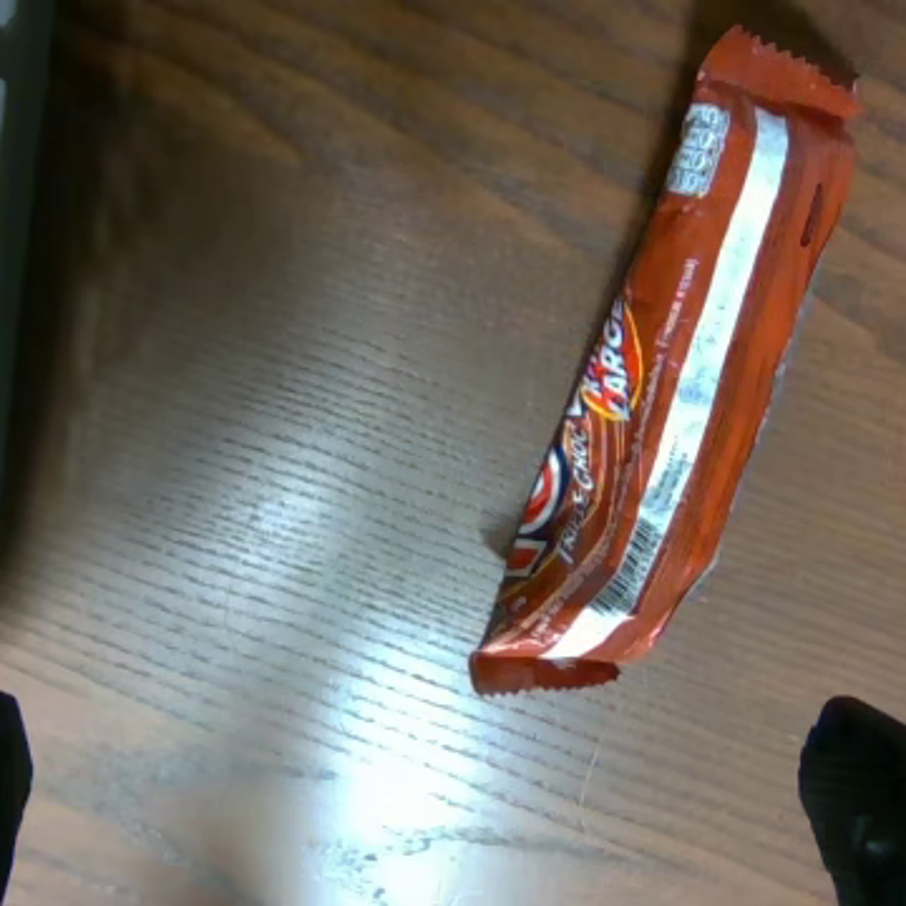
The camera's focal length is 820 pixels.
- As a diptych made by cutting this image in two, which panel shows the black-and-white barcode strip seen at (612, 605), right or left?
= right
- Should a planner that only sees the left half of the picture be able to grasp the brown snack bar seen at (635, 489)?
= no
